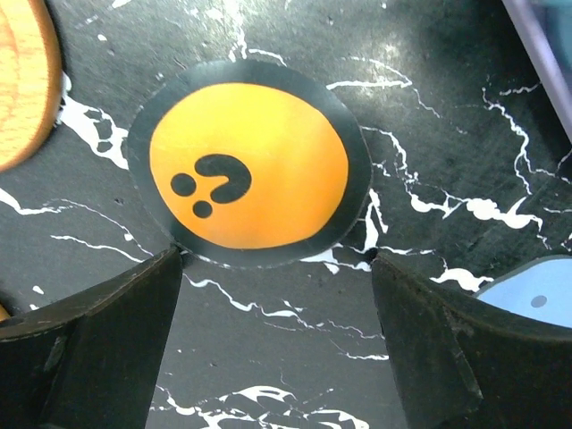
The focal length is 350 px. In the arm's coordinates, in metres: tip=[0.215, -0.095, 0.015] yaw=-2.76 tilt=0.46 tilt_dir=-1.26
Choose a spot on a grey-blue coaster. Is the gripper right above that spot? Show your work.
Grey-blue coaster: at (537, 287)
Going straight down, the gripper lands at: (275, 259)
Error right in the picture ≈ 0.118 m
Error up in the picture ≈ -0.015 m
Picture right, in the arm's axes = (cos(yaw), sin(yaw)) = (cos(-2.76), sin(-2.76)) = (-0.928, -0.372)
Picture up, in the arm's axes = (-sin(yaw), cos(yaw)) = (0.372, -0.928)
Move = error right × picture right + error up × picture up = 0.118 × (-0.928, -0.372) + (-0.015) × (0.372, -0.928) = (-0.115, -0.030) m
Target = tip + move = (0.215, -0.095) + (-0.115, -0.030) = (0.100, -0.125) m
Length of the move = √((-0.115)² + (-0.030)²) = 0.119 m
Lined up (within 0.02 m)? 0.119 ≥ 0.02, so no
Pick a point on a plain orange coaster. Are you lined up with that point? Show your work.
Plain orange coaster: at (19, 80)
Going straight down, the gripper lands at: (275, 259)
Error right in the picture ≈ -0.083 m
Error up in the picture ≈ 0.072 m
Picture right, in the arm's axes = (cos(yaw), sin(yaw)) = (cos(-2.76), sin(-2.76)) = (-0.928, -0.372)
Picture up, in the arm's axes = (-sin(yaw), cos(yaw)) = (0.372, -0.928)
Move = error right × picture right + error up × picture up = -0.083 × (-0.928, -0.372) + 0.072 × (0.372, -0.928) = (0.104, -0.036) m
Target = tip + move = (0.215, -0.095) + (0.104, -0.036) = (0.319, -0.131) m
Length of the move = √(0.104² + (-0.036)²) = 0.110 m
Lined up (within 0.02 m)? 0.110 ≥ 0.02, so no
